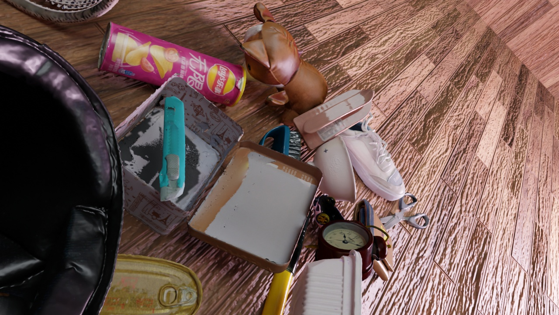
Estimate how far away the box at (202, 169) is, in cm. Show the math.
Edge pixels: (119, 124), (296, 244)
Real size across the line of sight ≈ 27.9 cm
Size in the image = sqrt((296 - 119)^2 + (244 - 124)^2) = 214 px
Focal length ≈ 400 px
Distance = focal length * real size / size in the image = 400 * 27.9 / 214 = 52.1 cm
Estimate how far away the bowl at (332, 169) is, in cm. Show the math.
Edge pixels: (326, 142), (353, 202)
Real size across the line of sight ≈ 11.2 cm
Size in the image = sqrt((353 - 326)^2 + (202 - 142)^2) = 66 px
Distance = focal length * real size / size in the image = 400 * 11.2 / 66 = 67.9 cm
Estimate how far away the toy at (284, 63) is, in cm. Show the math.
Edge pixels: (253, 8), (323, 102)
Real size across the line of sight ≈ 20.5 cm
Size in the image = sqrt((323 - 253)^2 + (102 - 8)^2) = 117 px
Distance = focal length * real size / size in the image = 400 * 20.5 / 117 = 70.1 cm
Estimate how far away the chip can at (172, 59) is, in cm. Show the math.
Edge pixels: (101, 44), (245, 85)
Real size across the line of sight ≈ 22.9 cm
Size in the image = sqrt((245 - 101)^2 + (85 - 44)^2) = 150 px
Distance = focal length * real size / size in the image = 400 * 22.9 / 150 = 61.1 cm
